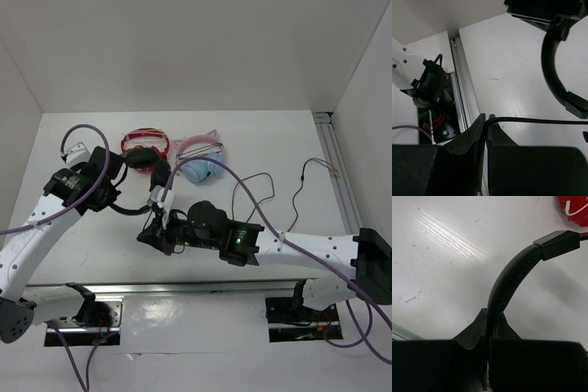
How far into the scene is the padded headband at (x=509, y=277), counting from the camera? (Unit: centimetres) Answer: 10.6 centimeters.
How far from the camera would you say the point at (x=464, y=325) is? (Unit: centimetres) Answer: 35.8 centimeters.
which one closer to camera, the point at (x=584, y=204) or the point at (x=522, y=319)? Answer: The point at (x=584, y=204).
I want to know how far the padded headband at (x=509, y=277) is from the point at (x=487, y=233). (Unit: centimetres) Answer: 25.1 centimeters.
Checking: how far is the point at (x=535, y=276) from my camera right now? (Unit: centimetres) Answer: 35.4 centimeters.
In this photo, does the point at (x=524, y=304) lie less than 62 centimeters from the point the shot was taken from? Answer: Yes.
